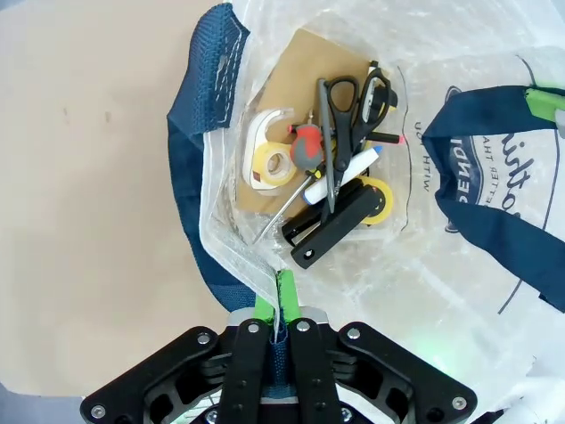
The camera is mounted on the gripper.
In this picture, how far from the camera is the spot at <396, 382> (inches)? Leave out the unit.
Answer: 3.3
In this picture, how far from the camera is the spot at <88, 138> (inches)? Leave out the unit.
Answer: 12.5
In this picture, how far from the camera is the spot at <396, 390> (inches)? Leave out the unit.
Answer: 3.3
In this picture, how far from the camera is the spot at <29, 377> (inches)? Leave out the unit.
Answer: 14.3
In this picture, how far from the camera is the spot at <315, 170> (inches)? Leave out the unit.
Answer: 12.8
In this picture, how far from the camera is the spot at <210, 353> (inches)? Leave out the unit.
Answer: 3.9
